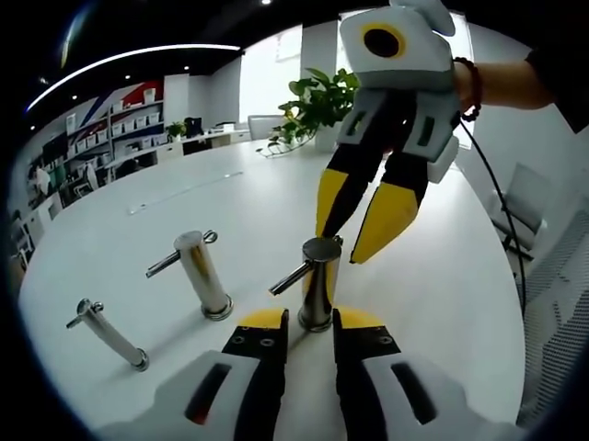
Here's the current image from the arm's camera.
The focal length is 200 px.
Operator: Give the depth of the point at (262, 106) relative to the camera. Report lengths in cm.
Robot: approximately 314.0 cm
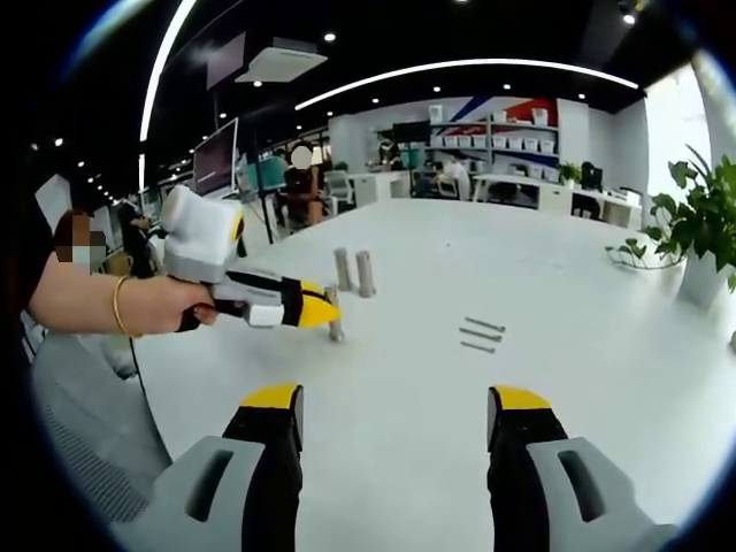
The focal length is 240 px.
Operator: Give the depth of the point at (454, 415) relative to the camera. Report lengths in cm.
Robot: approximately 17.4 cm
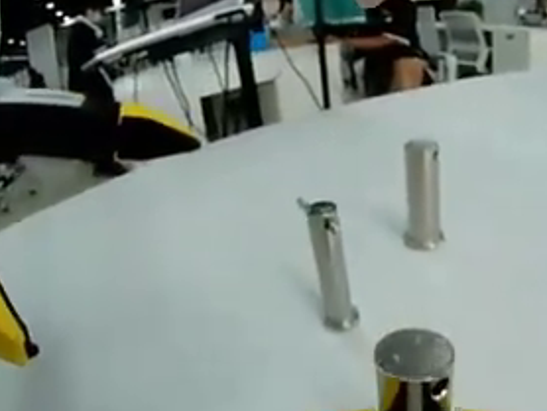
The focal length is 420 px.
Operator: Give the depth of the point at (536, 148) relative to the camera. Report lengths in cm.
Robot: approximately 35.5 cm
